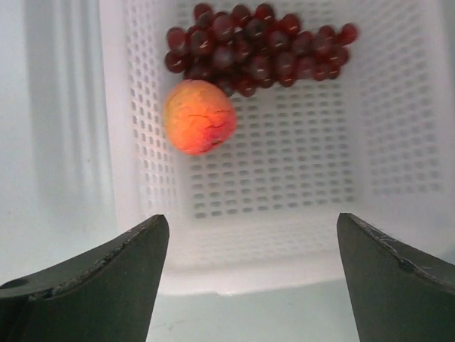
Q1. Set the gripper width for the orange-peach round fruit at (199,117): how wide is it? Roughly is fine. Spell it out.
A1. Sixty-three millimetres.

Q2. What's the depth of the orange-peach round fruit at (199,117) in this frame? Roughly is fine. Spell it out.
A2. Two hundred sixty-five millimetres.

